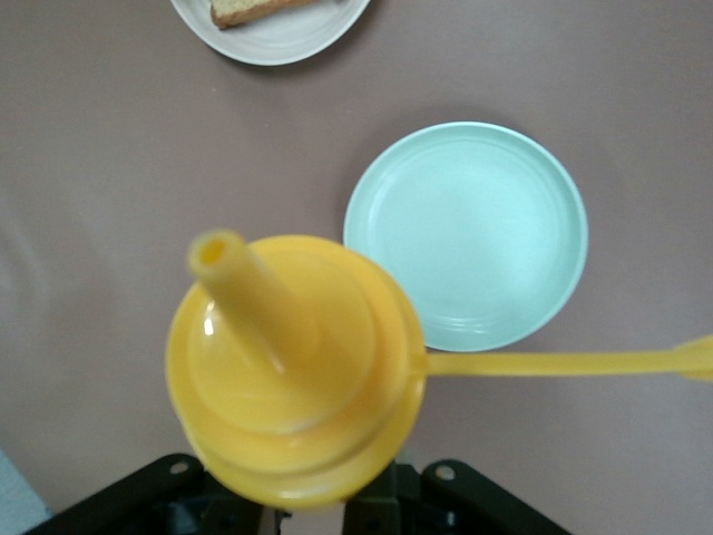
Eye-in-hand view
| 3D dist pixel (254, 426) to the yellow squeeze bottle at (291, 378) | 0.5 inches. |
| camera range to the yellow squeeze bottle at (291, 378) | 3.6 inches. |
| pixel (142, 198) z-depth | 17.9 inches. |
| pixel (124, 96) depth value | 16.6 inches. |
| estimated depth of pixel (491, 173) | 14.1 inches. |
